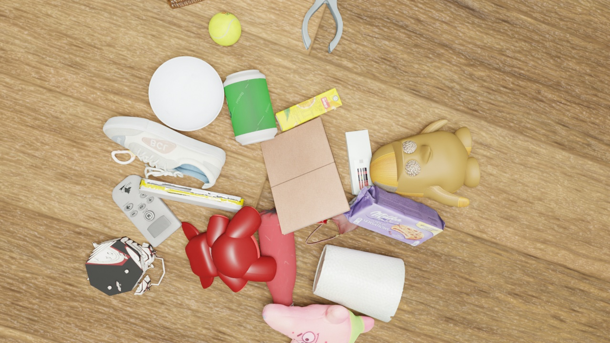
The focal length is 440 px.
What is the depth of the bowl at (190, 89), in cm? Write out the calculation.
Edges: (148, 93), (224, 93)
Physical size ~ 15.4 cm
Size in pixels = 224 - 148 = 76 px
Distance = focal length * physical size / size in pixels = 440 * 15.4 / 76 = 89.2 cm
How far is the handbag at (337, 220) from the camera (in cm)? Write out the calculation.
Edges: (306, 243), (352, 223)
Physical size ~ 11.0 cm
Size in pixels = sqrt((352 - 306)**2 + (243 - 223)**2) = 50 px
Distance = focal length * physical size / size in pixels = 440 * 11.0 / 50 = 96.8 cm
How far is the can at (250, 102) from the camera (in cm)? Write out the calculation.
Edges: (240, 71), (257, 142)
Physical size ~ 15.0 cm
Size in pixels = sqrt((257 - 240)**2 + (142 - 71)**2) = 73 px
Distance = focal length * physical size / size in pixels = 440 * 15.0 / 73 = 90.4 cm
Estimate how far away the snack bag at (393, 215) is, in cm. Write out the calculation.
Edges: (354, 199), (441, 231)
Physical size ~ 19.3 cm
Size in pixels = sqrt((441 - 354)**2 + (231 - 199)**2) = 93 px
Distance = focal length * physical size / size in pixels = 440 * 19.3 / 93 = 91.3 cm
